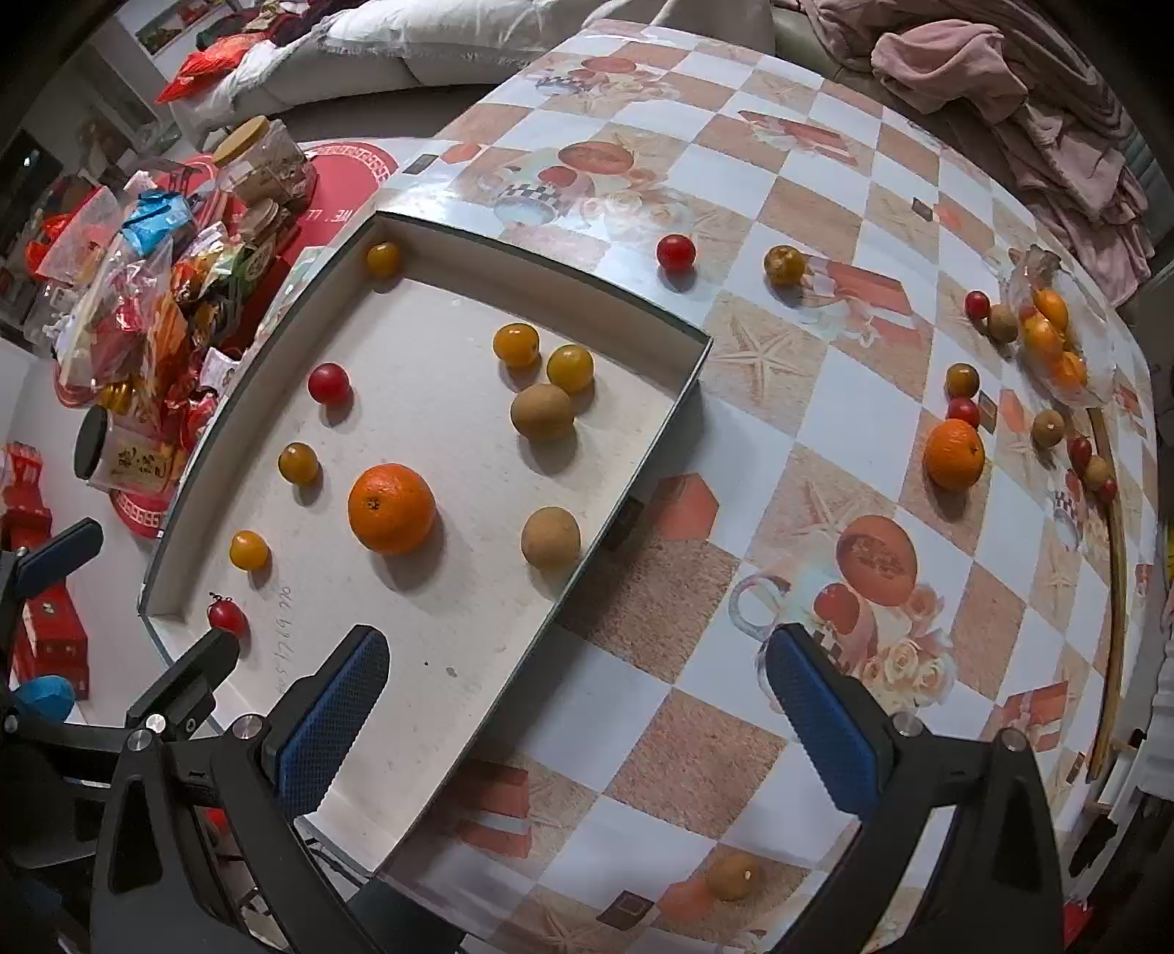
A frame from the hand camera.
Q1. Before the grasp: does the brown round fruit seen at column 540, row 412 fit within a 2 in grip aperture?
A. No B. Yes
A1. B.

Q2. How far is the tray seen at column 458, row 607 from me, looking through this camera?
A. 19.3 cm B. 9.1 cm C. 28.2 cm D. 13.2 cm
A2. A.

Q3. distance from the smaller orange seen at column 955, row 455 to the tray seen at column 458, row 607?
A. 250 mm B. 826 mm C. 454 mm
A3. A.

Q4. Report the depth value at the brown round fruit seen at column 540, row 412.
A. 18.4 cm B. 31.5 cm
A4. A.

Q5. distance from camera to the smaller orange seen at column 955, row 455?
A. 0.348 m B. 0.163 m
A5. B.

